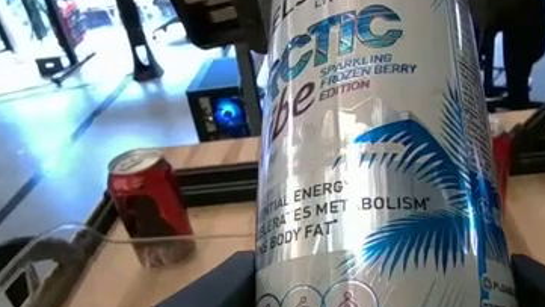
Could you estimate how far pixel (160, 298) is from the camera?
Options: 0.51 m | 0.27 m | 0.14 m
0.51 m
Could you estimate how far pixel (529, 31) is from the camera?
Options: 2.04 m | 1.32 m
2.04 m
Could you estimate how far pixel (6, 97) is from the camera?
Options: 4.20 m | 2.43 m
4.20 m
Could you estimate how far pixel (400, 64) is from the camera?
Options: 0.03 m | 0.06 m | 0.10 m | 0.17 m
0.10 m
